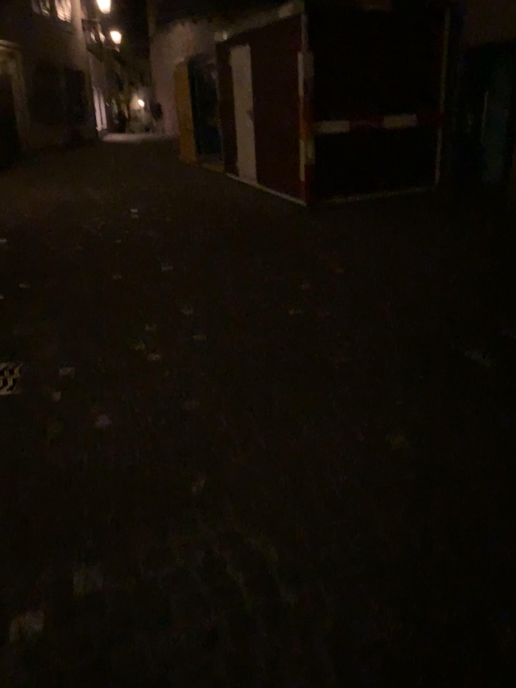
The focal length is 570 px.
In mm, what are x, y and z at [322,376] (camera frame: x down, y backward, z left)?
(208, -2998, -343)

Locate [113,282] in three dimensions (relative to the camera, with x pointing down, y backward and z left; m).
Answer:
(-0.46, -4.88, 1.23)

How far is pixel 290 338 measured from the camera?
11.5 ft

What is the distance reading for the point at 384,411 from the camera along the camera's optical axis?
2637 millimetres

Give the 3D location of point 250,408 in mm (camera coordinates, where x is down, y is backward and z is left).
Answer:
(345, -2748, 33)

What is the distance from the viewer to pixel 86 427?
106 inches

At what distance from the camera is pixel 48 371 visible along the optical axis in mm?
3311

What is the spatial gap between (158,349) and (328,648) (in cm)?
222

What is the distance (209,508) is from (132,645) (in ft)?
1.91

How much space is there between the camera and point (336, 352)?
10.7ft

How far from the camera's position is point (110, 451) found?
2484mm

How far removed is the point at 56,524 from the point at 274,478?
814 mm

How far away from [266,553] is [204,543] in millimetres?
215

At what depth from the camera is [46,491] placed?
224 centimetres

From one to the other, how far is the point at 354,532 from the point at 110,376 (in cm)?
175

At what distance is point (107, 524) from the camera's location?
2.04 meters

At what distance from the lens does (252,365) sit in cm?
318
